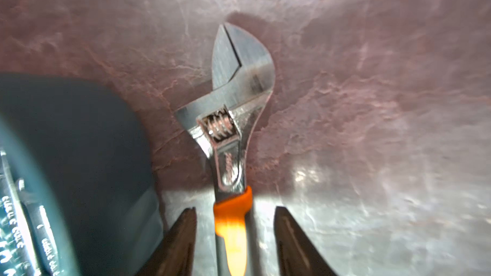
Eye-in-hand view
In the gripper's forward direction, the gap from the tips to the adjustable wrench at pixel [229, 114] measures 22 mm.
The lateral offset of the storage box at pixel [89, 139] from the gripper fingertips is 54 mm to the left.
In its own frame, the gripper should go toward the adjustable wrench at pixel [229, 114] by 2 mm to the left and 47 mm up.
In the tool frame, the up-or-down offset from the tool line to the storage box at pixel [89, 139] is 51 mm up.
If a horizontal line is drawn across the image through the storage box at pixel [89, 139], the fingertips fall below it.
